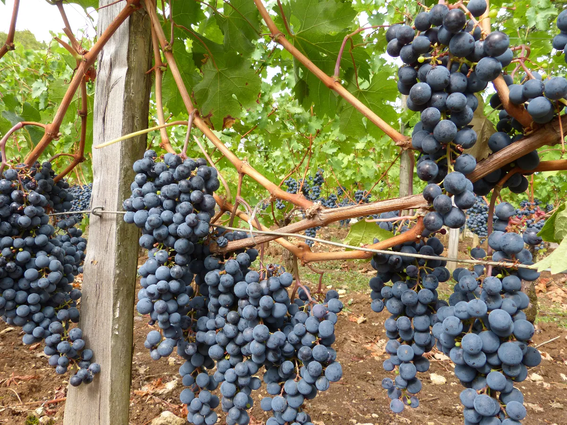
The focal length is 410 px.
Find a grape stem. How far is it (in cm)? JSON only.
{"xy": [159, 92], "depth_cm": 43.6}
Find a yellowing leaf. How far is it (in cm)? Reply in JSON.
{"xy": [365, 233], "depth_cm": 38.9}
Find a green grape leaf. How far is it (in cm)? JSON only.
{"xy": [226, 92], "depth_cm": 54.0}
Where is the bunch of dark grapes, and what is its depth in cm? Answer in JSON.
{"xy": [408, 312], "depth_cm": 36.7}
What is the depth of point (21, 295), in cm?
42.2
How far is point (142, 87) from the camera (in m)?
0.475
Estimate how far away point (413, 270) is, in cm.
35.7
